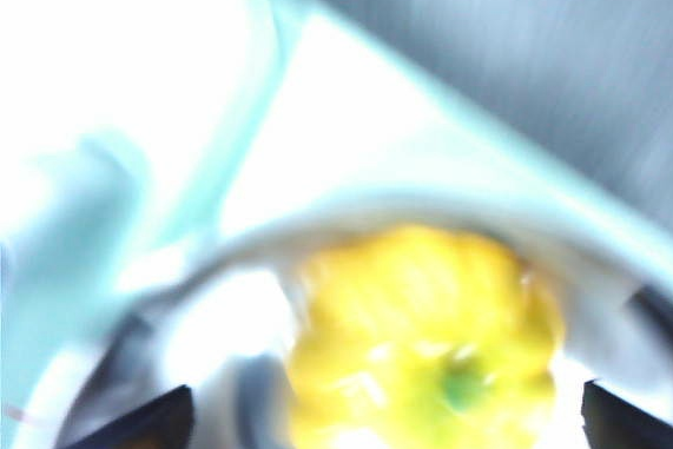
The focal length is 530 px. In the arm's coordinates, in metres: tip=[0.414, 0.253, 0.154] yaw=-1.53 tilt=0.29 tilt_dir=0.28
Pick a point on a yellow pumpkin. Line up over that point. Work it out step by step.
Yellow pumpkin: pixel (424, 374)
Where the gripper would land: (394, 379)
Offset right in the picture ~ 0.008 m
Offset up in the picture ~ 0.002 m
Picture right, in the arm's axes = (cos(yaw), sin(yaw)) = (cos(-1.53), sin(-1.53)) = (0.041, -0.999)
Picture up, in the arm's axes = (-sin(yaw), cos(yaw)) = (0.999, 0.041)
Move = offset right * picture right + offset up * picture up = 0.008 * (0.041, -0.999) + 0.002 * (0.999, 0.041) = (0.002, -0.008) m
Goal = tip + move = (0.414, 0.253) + (0.002, -0.008) = (0.416, 0.245) m
Distance to move = sqrt(0.002**2 + (-0.008)**2) = 0.008 m
Lined up already (within 0.02 m)? 0.008 < 0.02, so yes
